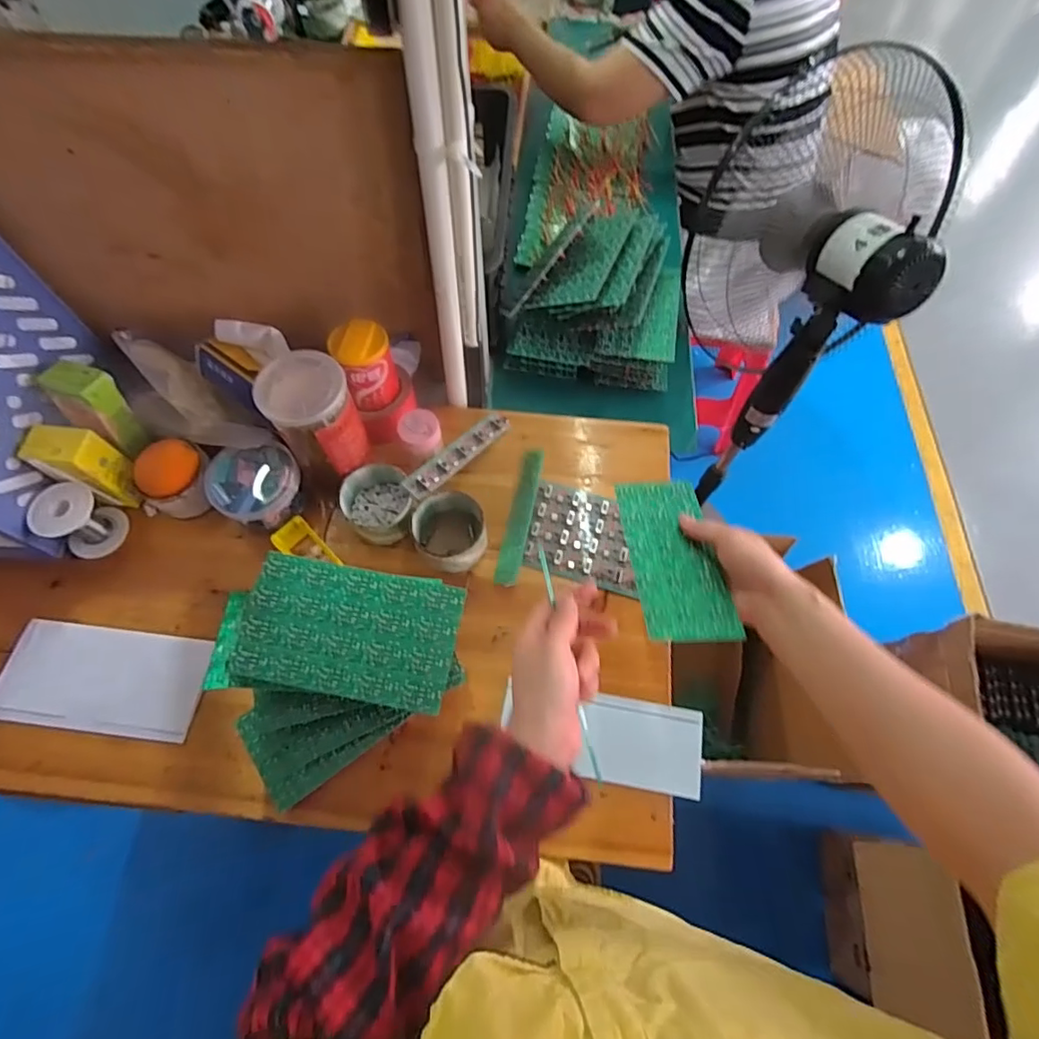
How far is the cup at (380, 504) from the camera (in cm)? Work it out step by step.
Endpoints: (375, 463), (376, 544)
Physical size ≈ 9.3 cm
Size in the image = √((376 - 375)² + (544 - 463)²) = 81 px
Focal length ≈ 550 px
Distance from the camera = focal length · physical size / size in the image = 550 · 9.3 / 81 = 63.1 cm
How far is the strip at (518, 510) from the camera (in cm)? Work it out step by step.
Endpoints: (536, 449), (504, 586)
Physical size ≈ 16.5 cm
Size in the image = √((536 - 504)² + (586 - 449)²) = 141 px
Distance from the camera = focal length · physical size / size in the image = 550 · 16.5 / 141 = 64.4 cm
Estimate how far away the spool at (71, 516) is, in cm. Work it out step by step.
Endpoints: (32, 499), (121, 546)
Physical size ≈ 11.5 cm
Size in the image = √((121 - 32)² + (546 - 499)²) = 101 px
Distance from the camera = focal length · physical size / size in the image = 550 · 11.5 / 101 = 62.6 cm
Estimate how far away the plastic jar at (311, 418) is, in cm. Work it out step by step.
Endpoints: (277, 357), (357, 469)
Physical size ≈ 15.1 cm
Size in the image = √((357 - 277)² + (469 - 357)²) = 138 px
Distance from the camera = focal length · physical size / size in the image = 550 · 15.1 / 138 = 60.2 cm
